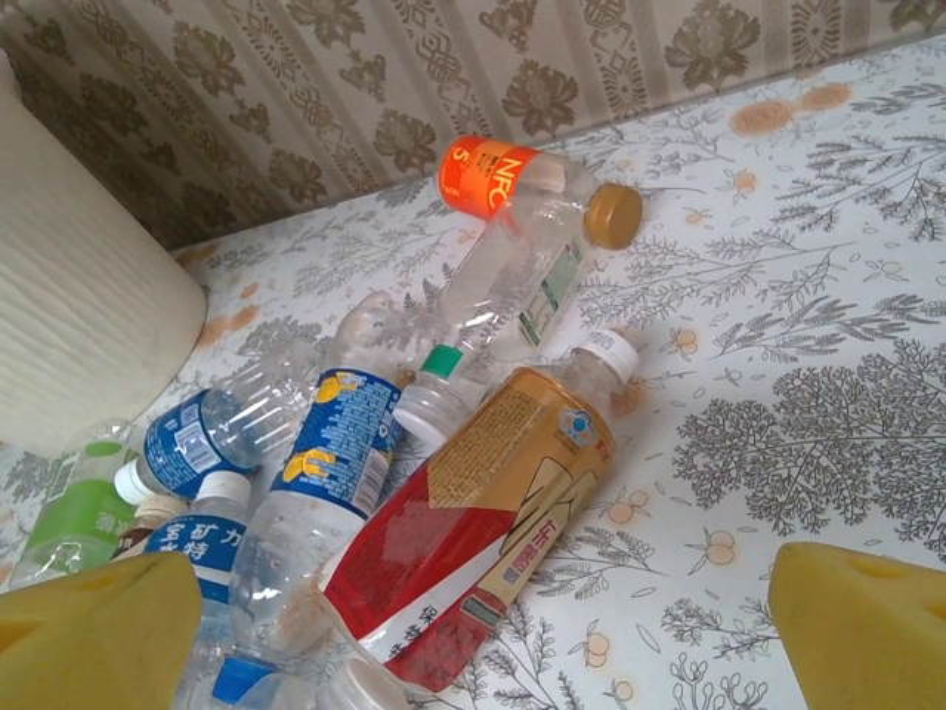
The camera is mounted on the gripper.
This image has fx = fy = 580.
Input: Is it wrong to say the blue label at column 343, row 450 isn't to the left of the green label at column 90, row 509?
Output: no
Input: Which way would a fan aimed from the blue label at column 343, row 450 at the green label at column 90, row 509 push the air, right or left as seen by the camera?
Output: left
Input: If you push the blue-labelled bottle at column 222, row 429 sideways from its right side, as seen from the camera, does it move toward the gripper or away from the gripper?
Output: away from the gripper
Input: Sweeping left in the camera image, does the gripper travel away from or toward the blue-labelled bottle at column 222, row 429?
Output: toward
